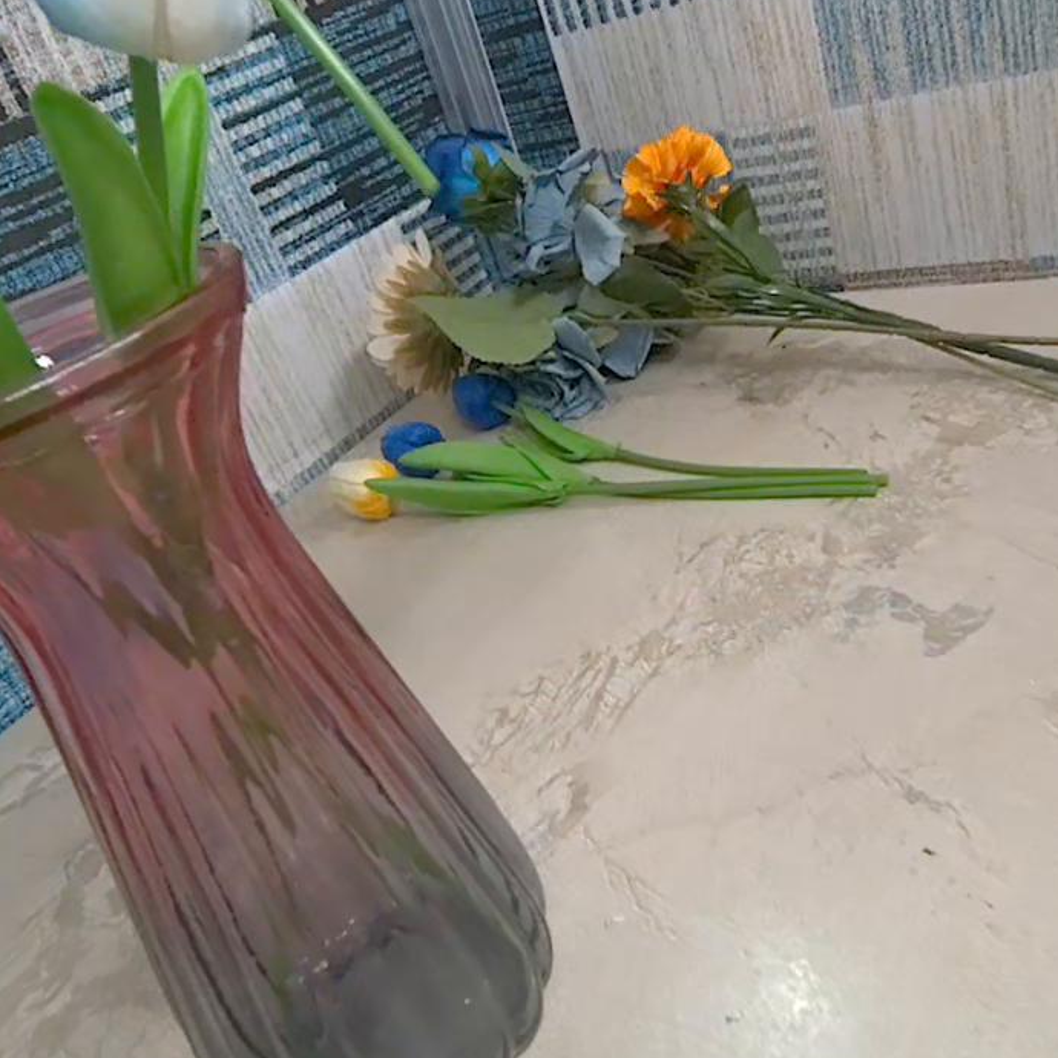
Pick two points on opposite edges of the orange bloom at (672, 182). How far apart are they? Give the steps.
Actual span ≈ 6.9 cm
Endpoints: (638, 221), (711, 139)
Span in pixels = √((711 - 638)² + (221 - 139)²) = 110 px
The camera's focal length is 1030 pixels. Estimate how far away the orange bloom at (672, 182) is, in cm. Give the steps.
Depth = focal length × actual span / span in pixels = 1030 × 6.9 / 110 = 64.6 cm
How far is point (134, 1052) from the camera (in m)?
0.343
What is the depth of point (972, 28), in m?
0.630
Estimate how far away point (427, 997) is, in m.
0.266
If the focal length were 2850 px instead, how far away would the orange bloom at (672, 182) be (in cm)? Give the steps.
Depth = focal length × actual span / span in pixels = 2850 × 6.9 / 110 = 178.8 cm
